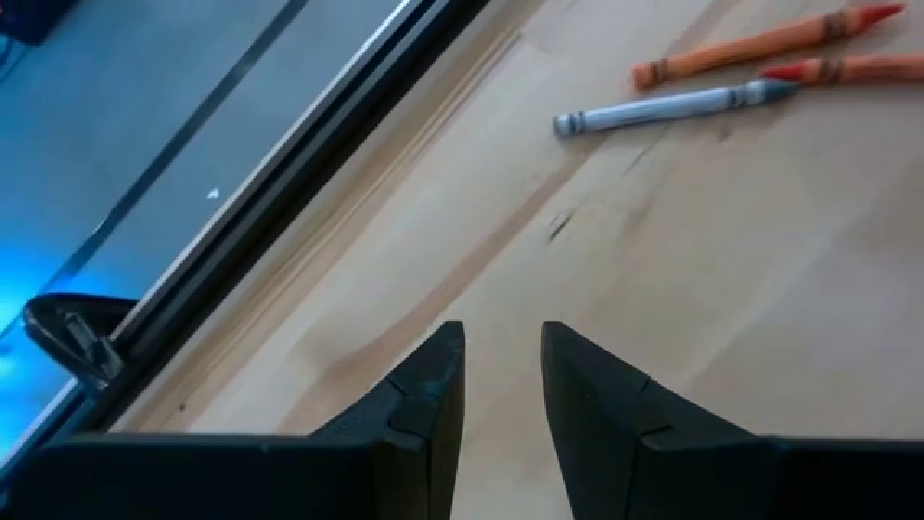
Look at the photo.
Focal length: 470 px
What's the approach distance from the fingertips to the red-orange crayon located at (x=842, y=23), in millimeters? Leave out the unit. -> 95
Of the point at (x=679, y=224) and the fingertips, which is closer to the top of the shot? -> the point at (x=679, y=224)
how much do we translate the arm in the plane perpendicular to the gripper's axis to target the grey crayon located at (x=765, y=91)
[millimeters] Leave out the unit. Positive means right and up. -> [104, 57]
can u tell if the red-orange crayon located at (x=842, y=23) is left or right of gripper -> right
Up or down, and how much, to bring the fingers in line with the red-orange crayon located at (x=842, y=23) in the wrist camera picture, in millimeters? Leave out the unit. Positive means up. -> 80
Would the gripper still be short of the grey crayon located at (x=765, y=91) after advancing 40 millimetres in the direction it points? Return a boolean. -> true
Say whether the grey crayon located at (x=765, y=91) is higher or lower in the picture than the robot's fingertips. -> higher
